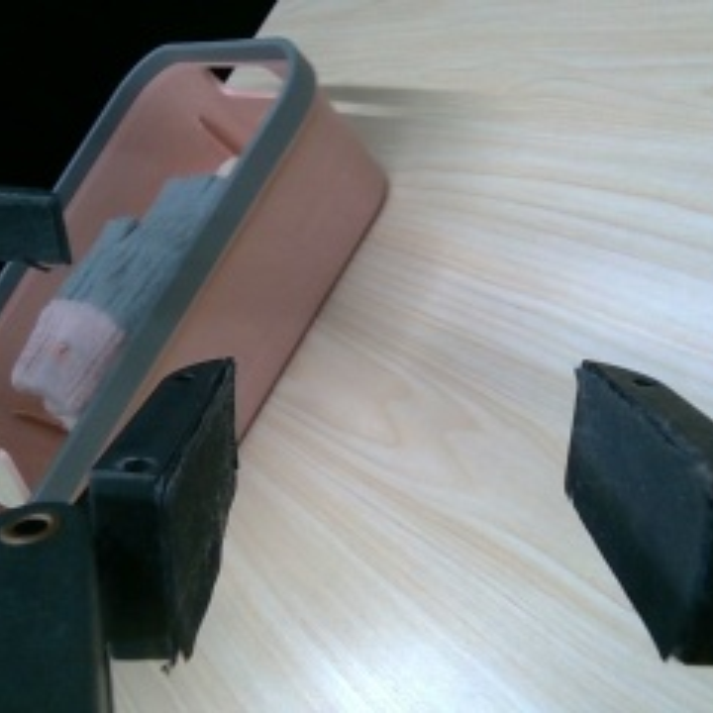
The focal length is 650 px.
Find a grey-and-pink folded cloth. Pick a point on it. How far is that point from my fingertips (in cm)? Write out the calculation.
Where the fingertips would meet: pixel (391, 394), depth ≈ 11.2 cm
Grey-and-pink folded cloth: pixel (99, 307), depth ≈ 33.3 cm
Ahead = object depth - fingertip depth = 33.3 - 11.2 = 22.1 cm
Right of the fingertips ≈ -13.3 cm
Down from the fingertips ≈ -3.2 cm
Straight-line distance = sqrt(ahead^2 + right^2 + down^2) = sqrt(22.1^2 + (-13.3)^2 + (-3.2)^2) = 26.0 cm
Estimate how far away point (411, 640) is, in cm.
23.9
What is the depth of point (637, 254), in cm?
24.7
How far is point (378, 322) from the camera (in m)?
0.316
